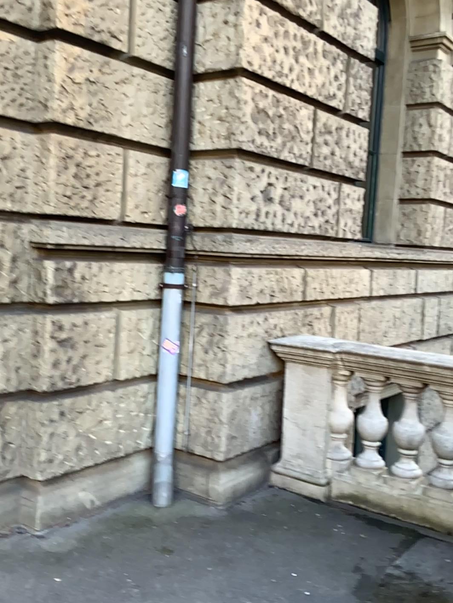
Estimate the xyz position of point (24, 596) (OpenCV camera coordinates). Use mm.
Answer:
(-938, 1367, 3157)

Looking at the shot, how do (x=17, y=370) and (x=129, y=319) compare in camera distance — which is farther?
(x=129, y=319)

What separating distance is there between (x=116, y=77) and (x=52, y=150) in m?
0.64

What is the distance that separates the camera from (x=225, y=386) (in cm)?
446

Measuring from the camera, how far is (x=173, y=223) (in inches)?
177

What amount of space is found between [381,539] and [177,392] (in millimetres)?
1586

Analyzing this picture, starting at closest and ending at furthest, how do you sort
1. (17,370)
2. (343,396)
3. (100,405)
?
(17,370) → (100,405) → (343,396)

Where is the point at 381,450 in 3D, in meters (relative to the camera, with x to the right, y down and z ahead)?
(1.03, 0.99, 4.53)

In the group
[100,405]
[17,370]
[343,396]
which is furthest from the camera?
[343,396]

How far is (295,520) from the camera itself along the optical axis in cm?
423

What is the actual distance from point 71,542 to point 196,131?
8.47 ft

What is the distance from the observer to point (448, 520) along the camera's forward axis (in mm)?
4172

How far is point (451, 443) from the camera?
4.23m

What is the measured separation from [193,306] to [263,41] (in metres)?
1.85

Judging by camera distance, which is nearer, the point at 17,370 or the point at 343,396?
the point at 17,370

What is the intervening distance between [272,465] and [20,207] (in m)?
2.56

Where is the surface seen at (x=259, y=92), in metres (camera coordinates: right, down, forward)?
(0.23, -1.42, 4.55)

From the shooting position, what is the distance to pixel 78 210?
3959 millimetres

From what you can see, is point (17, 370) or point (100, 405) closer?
point (17, 370)

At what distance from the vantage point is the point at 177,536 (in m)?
3.89

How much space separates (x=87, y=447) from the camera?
418cm

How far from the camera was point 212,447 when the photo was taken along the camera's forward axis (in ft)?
14.7

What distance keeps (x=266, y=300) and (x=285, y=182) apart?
0.86m
